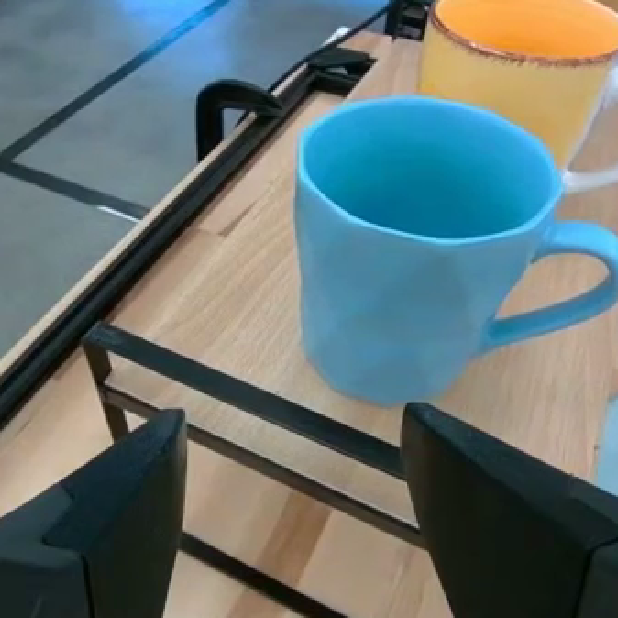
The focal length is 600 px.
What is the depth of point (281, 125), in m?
0.670
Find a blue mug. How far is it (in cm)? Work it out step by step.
Position in the image: (428, 182)
Edges: (366, 102), (490, 349)
Size in the image = √((490 − 366)² + (349 − 102)²) = 276 px
Actual size ≈ 10.7 cm
Depth = focal length × actual size ÷ size in the image = 600 × 10.7 ÷ 276 = 23.3 cm
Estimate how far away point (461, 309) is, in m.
0.196
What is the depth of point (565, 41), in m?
0.281
